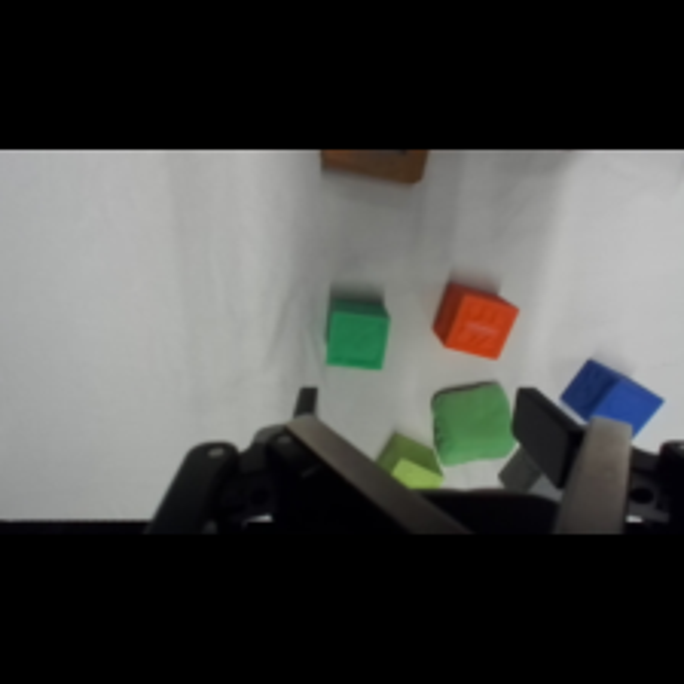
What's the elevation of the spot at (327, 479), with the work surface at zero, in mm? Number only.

311

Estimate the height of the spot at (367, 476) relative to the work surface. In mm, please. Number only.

315

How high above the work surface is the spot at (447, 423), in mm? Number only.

34

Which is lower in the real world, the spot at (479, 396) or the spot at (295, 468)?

spot at (479, 396)

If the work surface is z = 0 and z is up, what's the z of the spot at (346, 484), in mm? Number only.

316

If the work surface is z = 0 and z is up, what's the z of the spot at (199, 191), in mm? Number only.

0

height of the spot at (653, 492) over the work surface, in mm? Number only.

302

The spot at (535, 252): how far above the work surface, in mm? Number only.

0

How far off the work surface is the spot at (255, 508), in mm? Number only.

302

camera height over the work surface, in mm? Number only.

384

